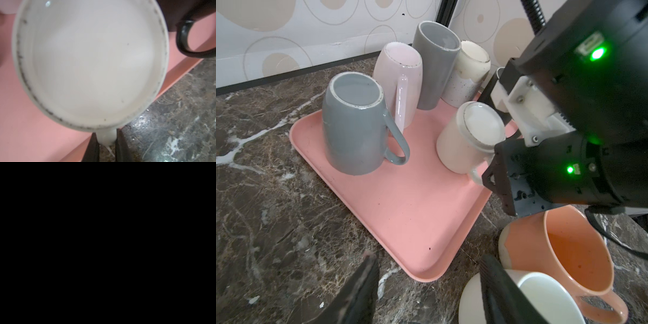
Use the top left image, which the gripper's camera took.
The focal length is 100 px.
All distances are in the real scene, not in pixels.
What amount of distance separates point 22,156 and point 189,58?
25.9cm

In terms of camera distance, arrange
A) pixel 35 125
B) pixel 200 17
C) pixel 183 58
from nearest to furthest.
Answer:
1. pixel 200 17
2. pixel 35 125
3. pixel 183 58

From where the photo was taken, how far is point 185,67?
142 millimetres

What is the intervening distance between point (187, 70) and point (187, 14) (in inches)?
2.63

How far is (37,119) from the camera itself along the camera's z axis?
0.13 metres

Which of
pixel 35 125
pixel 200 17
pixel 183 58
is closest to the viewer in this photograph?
pixel 200 17

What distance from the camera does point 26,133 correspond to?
0.12 metres

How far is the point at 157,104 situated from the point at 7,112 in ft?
0.65

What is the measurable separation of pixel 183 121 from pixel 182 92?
0.04m

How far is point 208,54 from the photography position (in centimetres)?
9.2

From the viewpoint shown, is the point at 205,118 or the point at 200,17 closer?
the point at 200,17

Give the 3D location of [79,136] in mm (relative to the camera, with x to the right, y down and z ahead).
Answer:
(-38, 70, 135)

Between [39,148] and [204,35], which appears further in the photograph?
[204,35]

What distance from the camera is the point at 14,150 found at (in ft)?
0.41

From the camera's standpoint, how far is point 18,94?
120mm

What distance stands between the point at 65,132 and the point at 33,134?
3.8cm

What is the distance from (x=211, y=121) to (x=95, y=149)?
0.21 meters

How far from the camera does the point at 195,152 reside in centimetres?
16.7

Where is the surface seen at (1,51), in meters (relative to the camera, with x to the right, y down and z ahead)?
(-0.125, -0.033, 0.114)

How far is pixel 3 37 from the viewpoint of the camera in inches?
4.45

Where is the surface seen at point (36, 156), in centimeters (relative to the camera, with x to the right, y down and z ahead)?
(-9.2, 9.0, 12.9)

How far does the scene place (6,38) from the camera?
0.11m

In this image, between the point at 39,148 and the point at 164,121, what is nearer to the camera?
the point at 39,148
